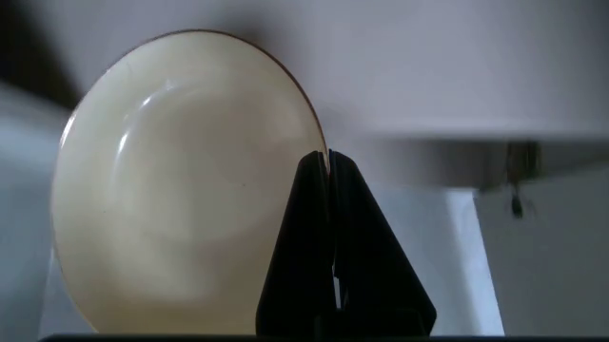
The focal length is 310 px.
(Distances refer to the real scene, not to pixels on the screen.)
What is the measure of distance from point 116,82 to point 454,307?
1.932ft

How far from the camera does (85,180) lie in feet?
0.514

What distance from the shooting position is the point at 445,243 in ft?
1.785

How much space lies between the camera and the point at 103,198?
0.160 meters

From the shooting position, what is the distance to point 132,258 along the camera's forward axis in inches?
6.21

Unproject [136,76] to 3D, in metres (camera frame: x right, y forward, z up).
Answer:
(-0.083, 0.153, 0.047)

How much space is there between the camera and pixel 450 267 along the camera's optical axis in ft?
1.768

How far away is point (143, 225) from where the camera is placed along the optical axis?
0.162 metres

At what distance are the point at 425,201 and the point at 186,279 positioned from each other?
1.586ft

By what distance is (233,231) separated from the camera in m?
0.159

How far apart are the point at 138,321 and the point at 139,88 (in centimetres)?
11.3

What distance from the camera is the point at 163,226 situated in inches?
6.40

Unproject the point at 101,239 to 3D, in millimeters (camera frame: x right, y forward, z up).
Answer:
(-102, 156, -35)

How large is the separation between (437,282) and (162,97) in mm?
541

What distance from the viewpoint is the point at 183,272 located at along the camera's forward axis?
15.8cm

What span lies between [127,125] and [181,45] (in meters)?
0.053

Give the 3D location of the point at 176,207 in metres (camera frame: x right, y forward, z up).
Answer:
(-0.067, 0.163, -0.019)
